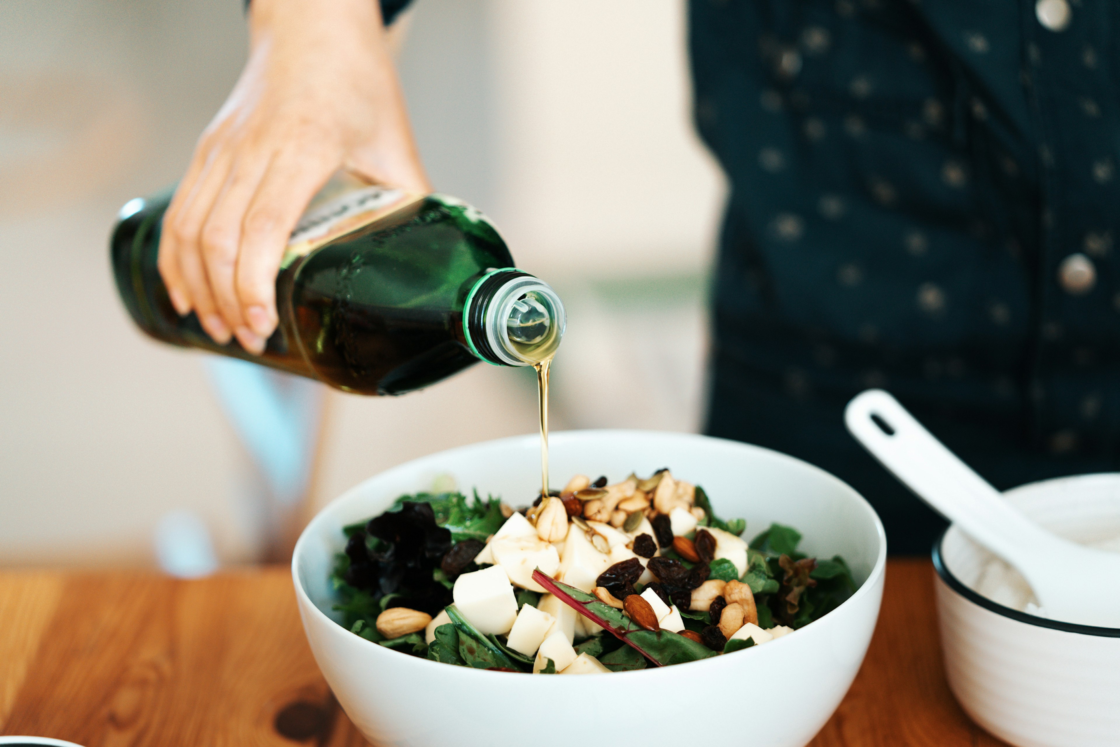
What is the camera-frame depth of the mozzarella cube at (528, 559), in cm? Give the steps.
Opposite edges: (493, 559), (559, 559)
Actual size parallel to the image plane ≈ 2.1 cm
Size in the image = 559 - 493 = 66 px
Focal length ≈ 1990 px
Depth = focal length × actual size / size in the image = 1990 × 2.1 / 66 = 63.3 cm
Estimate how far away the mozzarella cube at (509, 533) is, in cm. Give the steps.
Opposite edges: (477, 564), (525, 517)
Actual size parallel to the image plane ≈ 2.2 cm
Size in the image = √((525 - 477)² + (564 - 517)²) = 67 px
Depth = focal length × actual size / size in the image = 1990 × 2.2 / 67 = 65.3 cm
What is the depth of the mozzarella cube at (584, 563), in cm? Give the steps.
Opposite edges: (584, 532), (563, 582)
Actual size parallel to the image plane ≈ 1.8 cm
Size in the image = √((584 - 563)² + (582 - 532)²) = 54 px
Depth = focal length × actual size / size in the image = 1990 × 1.8 / 54 = 66.3 cm
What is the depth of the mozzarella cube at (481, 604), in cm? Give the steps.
Opposite edges: (494, 565), (494, 634)
Actual size parallel to the image plane ≈ 2.2 cm
Size in the image = 634 - 565 = 69 px
Depth = focal length × actual size / size in the image = 1990 × 2.2 / 69 = 63.4 cm
